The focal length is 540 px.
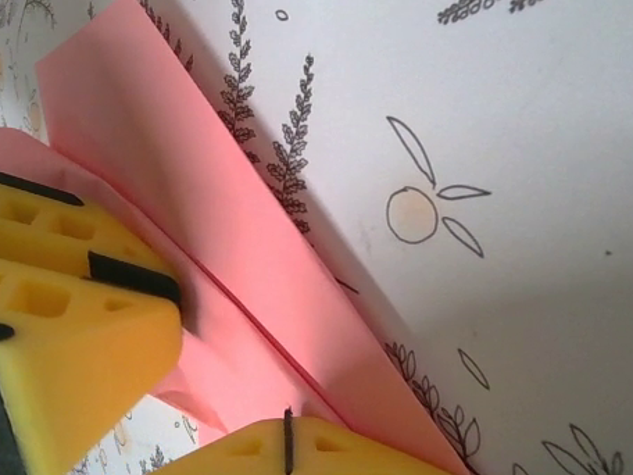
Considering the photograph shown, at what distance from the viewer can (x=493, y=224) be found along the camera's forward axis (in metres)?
0.066

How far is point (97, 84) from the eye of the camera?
0.449ft

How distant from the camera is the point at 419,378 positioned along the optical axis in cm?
7.8

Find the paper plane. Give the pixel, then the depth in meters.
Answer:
(199, 197), 0.109 meters

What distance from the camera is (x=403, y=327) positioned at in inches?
3.09

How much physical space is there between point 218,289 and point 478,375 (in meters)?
0.055

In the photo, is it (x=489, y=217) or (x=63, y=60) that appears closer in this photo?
(x=489, y=217)

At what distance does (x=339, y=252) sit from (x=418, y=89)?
0.028m

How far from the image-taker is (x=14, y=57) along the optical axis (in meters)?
0.215

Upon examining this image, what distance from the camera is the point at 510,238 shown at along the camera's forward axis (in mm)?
65

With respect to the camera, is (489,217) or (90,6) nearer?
(489,217)

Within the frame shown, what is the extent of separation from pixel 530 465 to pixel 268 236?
0.171 ft

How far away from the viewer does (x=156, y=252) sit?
12.7 centimetres

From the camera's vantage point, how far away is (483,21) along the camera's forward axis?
0.064 metres

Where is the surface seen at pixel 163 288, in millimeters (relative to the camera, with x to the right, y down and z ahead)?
(-35, 11, 120)

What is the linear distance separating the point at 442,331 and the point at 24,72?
0.669 ft

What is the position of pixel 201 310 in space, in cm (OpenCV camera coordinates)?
(-2.4, 1.5, 11.4)

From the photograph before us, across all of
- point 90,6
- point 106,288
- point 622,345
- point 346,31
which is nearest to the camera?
point 622,345
